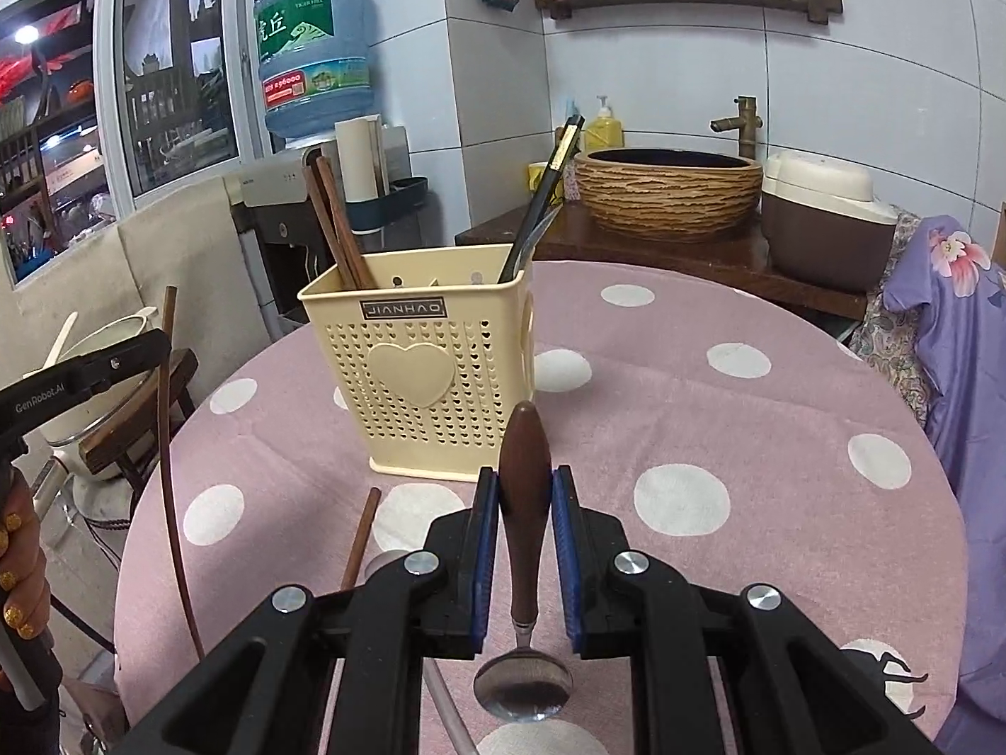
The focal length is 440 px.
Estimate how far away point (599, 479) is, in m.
0.30
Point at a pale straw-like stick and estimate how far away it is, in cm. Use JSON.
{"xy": [452, 720], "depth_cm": 16.7}
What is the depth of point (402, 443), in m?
0.31
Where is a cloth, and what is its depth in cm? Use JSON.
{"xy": [735, 423], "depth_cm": 33.6}
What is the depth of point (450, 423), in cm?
28.5
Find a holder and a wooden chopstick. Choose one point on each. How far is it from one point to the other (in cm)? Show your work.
Holder: pixel (417, 366), depth ≈ 25.8 cm
Wooden chopstick: pixel (360, 536), depth ≈ 26.9 cm
Offset in the image plane ≈ 12.6 cm
Depth offset = 26.9 - 25.8 = 1.1 cm
Straight-line distance = √(offset in the image plane² + depth offset²) = √(12.6² + 1.1²) = 12.6 cm
